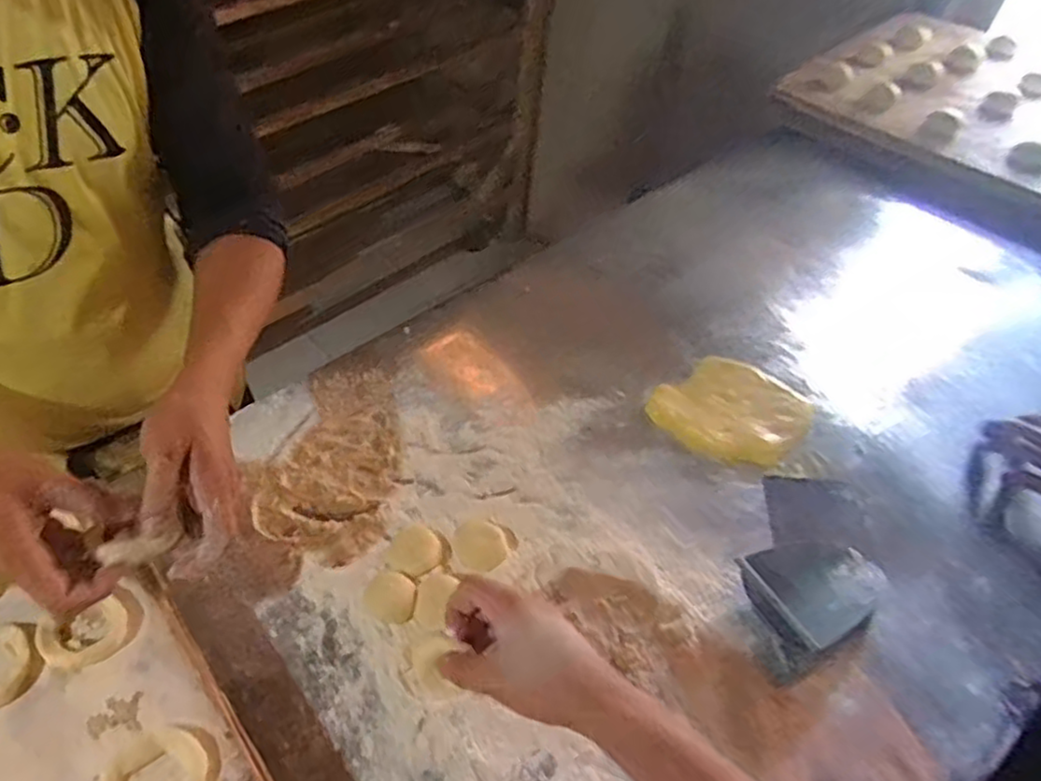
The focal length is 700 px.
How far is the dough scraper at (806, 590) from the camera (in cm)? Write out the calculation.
Endpoints: (743, 586), (876, 586)
Physical size ≈ 11.0 cm
Size in pixels = 876 − 743 = 133 px
Distance = focal length × physical size ÷ size in pixels = 700 × 11.0 ÷ 133 = 57.9 cm
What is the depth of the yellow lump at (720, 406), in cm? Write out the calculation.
Endpoints: (659, 385), (791, 451)
Physical size ≈ 15.2 cm
Size in pixels = √((791 − 659)² + (451 − 385)²) = 148 px
Distance = focal length × physical size ÷ size in pixels = 700 × 15.2 ÷ 148 = 71.9 cm
